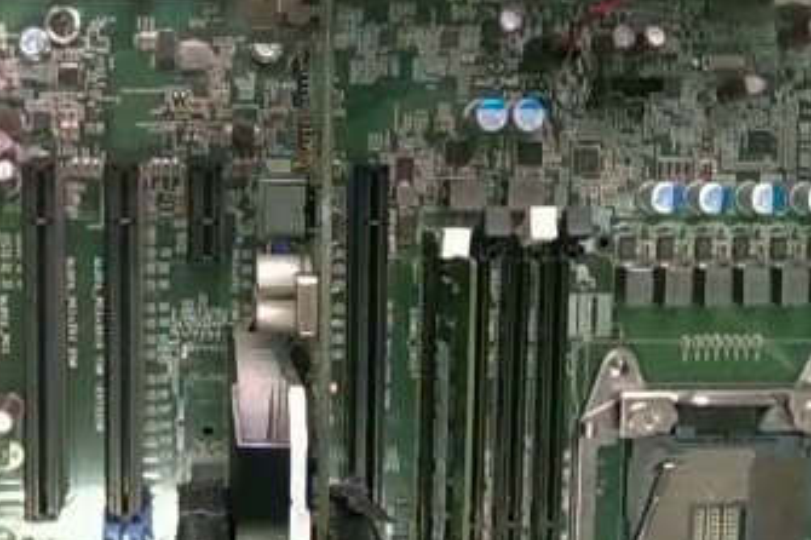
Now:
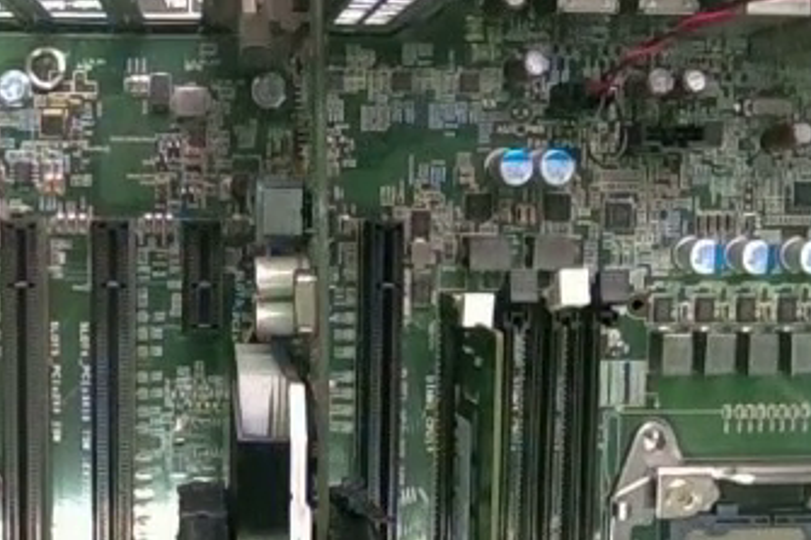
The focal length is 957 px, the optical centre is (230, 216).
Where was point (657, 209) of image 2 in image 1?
[622, 155]
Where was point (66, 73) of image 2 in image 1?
[81, 30]
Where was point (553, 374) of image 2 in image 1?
[526, 306]
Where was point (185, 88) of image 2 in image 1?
[189, 43]
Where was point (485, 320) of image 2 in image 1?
[462, 252]
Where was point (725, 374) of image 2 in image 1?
[683, 306]
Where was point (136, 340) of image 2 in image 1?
[145, 274]
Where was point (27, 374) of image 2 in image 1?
[46, 304]
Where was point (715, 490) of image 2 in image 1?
[674, 413]
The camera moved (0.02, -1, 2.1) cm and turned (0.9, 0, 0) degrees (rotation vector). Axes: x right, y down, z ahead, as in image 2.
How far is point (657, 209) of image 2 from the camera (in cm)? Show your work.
Same point in image 1: (622, 155)
Lens distortion: small
Without the rotation = (622, 155) rotated by (-0.9, 0, 0) degrees = (622, 170)
Parallax in y = 170 - 209 = -39 px
Pixels from centre = 170 - 216 = -46 px
Depth = (focal length × move down - pixels from centre × move ahead) / parallax = (957 × (-1) - (-46) × 2.1) / (-39) = (-957 - (-96.6)) / (-39) = -860.4 / (-39) = 22.1 cm
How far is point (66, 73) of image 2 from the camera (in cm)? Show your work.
Same point in image 1: (81, 30)
Lens distortion: small
Without the rotation = (81, 30) rotated by (-0.9, 0, 0) degrees = (81, 46)
Parallax in y = 46 - 73 = -27 px
Pixels from centre = 46 - 216 = -170 px
Depth = (focal length × move down - pixels from centre × move ahead) / parallax = (957 × (-1) - (-170) × 2.1) / (-27) = (-957 - (-357)) / (-27) = -600 / (-27) = 22.2 cm
